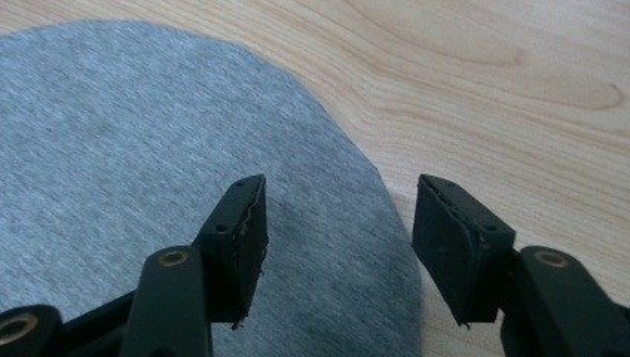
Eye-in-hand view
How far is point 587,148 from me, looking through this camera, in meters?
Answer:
~0.126 m
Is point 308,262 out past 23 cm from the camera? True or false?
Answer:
False
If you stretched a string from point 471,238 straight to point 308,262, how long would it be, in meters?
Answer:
~0.059 m
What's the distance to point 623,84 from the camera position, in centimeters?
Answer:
~13.0 cm
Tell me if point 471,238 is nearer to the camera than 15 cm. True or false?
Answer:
True
